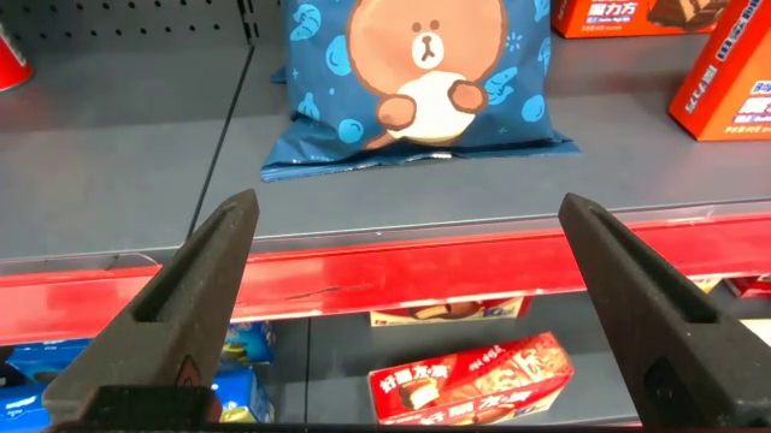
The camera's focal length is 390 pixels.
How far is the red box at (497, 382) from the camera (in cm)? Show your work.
Real size ≈ 24.8 cm
Edges: (373, 410), (571, 366)
Size in pixels = √((571 − 373)² + (410 − 366)²) = 203 px
Depth = focal length × real size / size in pixels = 390 × 24.8 / 203 = 47.6 cm
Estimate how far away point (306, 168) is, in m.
0.264
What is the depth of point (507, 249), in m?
0.230
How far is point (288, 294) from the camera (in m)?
0.229
